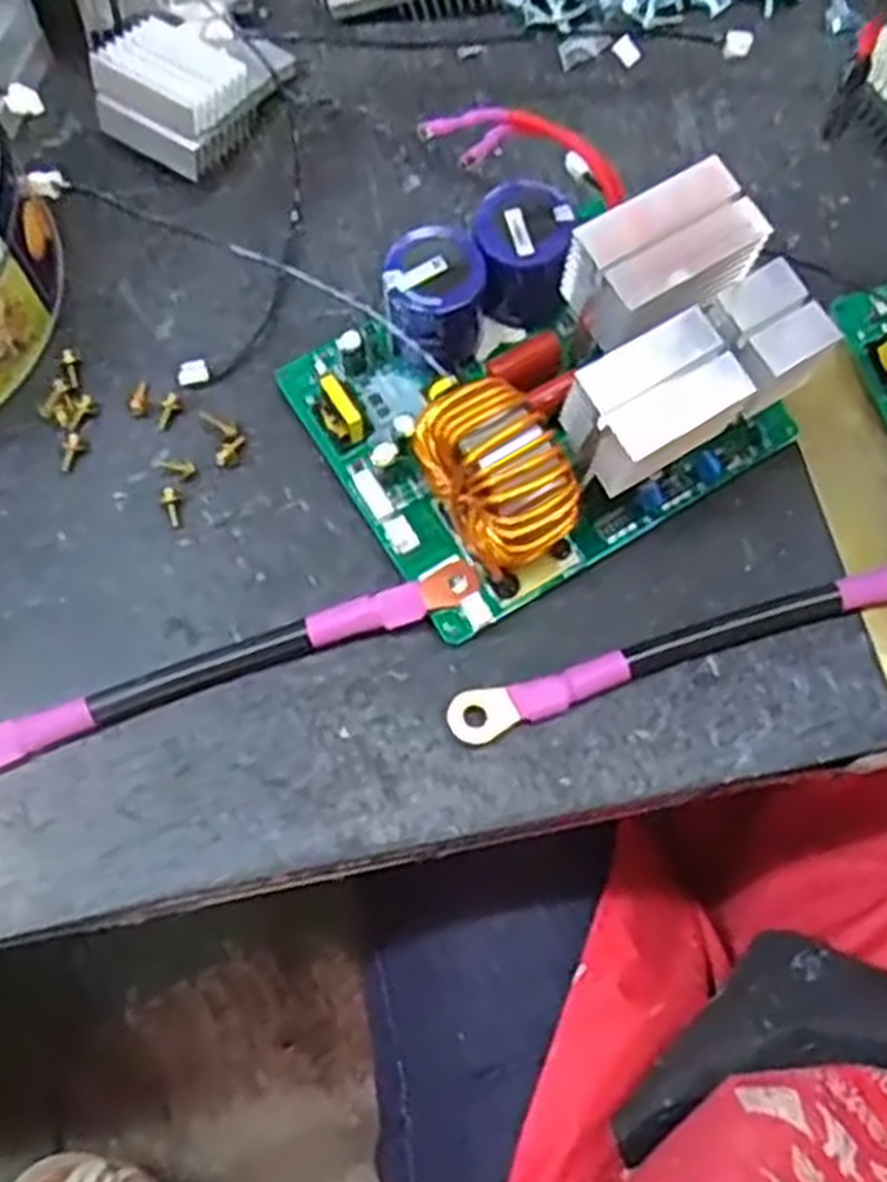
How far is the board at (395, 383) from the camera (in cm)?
35.9
